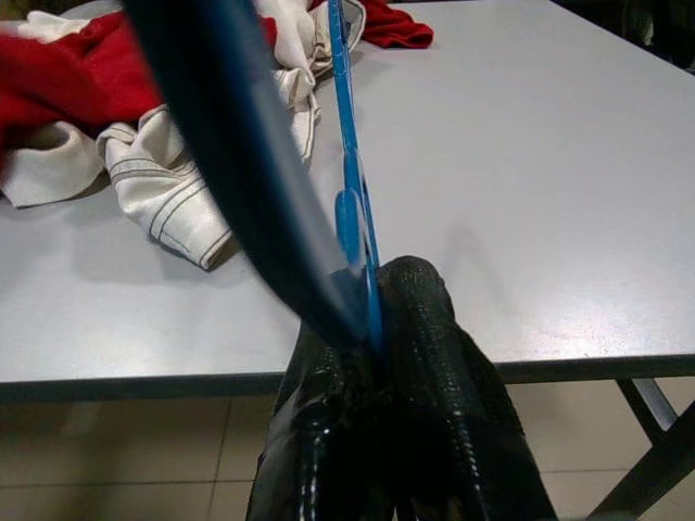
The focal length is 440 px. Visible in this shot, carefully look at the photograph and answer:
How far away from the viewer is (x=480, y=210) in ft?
0.883

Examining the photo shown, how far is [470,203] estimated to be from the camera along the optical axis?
0.901ft

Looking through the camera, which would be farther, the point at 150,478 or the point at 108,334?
the point at 150,478

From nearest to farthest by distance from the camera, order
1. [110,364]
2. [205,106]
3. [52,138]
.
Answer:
[205,106]
[110,364]
[52,138]

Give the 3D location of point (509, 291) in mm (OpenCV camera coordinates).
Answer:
(82, 18, 222)

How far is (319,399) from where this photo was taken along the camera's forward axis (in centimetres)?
5.7

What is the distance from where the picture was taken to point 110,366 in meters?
0.188

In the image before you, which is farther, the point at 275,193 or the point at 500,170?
the point at 500,170

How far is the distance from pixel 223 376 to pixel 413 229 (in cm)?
13.2

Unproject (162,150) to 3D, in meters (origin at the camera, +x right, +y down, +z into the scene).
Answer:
(-0.100, -0.057, 0.238)

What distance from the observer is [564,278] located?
0.229 metres

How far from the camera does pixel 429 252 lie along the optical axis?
0.791 feet

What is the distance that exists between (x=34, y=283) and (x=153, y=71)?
0.224 m

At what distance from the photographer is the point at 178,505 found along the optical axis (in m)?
0.803

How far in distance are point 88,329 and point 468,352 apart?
19.4 cm

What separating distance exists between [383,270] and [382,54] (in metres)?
0.439

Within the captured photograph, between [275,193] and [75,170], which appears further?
[75,170]

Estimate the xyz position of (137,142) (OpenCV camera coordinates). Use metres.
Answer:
(-0.110, -0.059, 0.229)

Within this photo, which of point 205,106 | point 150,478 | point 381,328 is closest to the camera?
point 205,106

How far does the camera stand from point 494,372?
0.065 m

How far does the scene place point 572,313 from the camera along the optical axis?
0.212m

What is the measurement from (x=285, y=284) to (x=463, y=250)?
0.643ft

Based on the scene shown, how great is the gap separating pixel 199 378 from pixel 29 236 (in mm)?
142
